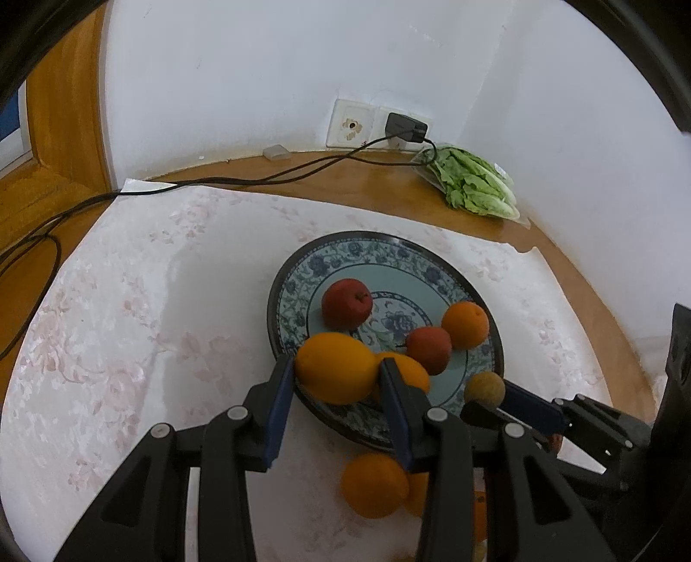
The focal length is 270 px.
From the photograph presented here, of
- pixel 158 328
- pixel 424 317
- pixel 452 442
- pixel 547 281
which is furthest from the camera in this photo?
pixel 547 281

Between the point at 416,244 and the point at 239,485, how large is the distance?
22.2 cm

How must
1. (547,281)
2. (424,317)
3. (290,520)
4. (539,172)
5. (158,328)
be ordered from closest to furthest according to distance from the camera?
(290,520), (158,328), (424,317), (547,281), (539,172)

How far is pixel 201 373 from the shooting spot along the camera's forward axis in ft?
0.439

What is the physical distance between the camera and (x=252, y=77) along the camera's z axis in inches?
9.46

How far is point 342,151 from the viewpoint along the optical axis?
40.8 cm

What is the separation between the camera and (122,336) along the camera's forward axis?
130 mm

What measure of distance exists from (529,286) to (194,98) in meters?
0.481

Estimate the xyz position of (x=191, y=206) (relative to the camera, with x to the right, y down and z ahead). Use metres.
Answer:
(-0.144, -0.089, 0.228)

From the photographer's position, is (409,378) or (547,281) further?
(547,281)

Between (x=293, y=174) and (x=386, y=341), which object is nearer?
(x=386, y=341)

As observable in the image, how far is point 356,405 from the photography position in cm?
13.9

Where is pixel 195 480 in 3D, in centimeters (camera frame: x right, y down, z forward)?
(-7.0, 9.3, 9.6)

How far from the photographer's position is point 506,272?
282mm

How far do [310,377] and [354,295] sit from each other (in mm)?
62

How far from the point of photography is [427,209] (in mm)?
340

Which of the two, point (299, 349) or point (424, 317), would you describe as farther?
point (424, 317)

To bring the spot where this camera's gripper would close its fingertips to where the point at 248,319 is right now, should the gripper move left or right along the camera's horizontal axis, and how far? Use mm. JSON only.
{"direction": "left", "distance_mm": 56}

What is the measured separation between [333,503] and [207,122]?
0.395 metres

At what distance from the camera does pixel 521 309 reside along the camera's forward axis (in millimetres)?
242

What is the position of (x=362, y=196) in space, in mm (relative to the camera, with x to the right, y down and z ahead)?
(35, -123, 314)

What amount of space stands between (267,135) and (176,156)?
5.24 inches

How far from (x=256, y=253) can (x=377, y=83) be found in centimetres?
37.6

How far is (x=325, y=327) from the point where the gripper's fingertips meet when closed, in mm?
40

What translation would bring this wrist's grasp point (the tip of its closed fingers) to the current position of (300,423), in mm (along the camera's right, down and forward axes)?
(-18, 35, 0)

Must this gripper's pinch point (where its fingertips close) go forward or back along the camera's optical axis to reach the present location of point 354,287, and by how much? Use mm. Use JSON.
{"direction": "forward", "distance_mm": 28}

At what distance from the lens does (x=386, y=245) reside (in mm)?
225
